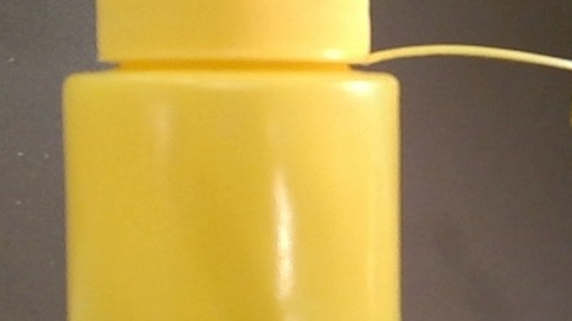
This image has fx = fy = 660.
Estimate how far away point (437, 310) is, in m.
0.223
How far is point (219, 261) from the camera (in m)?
0.078
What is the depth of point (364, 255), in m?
0.086
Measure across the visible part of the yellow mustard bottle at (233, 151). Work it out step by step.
Real size ≈ 4.4 cm
Opposite edges: (67, 153), (397, 151)
Apparent size = sqrt((397 - 67)^2 + (153 - 151)^2) = 330 px
